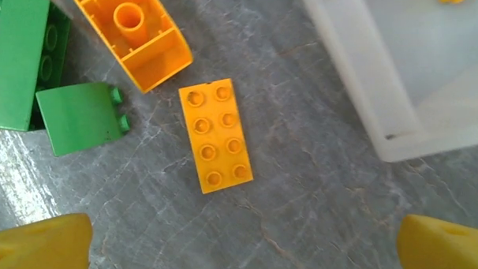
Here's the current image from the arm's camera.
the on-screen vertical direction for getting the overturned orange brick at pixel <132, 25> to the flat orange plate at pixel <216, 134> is down
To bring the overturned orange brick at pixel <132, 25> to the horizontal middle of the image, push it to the right.
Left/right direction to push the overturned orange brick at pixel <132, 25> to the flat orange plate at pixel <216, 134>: right.
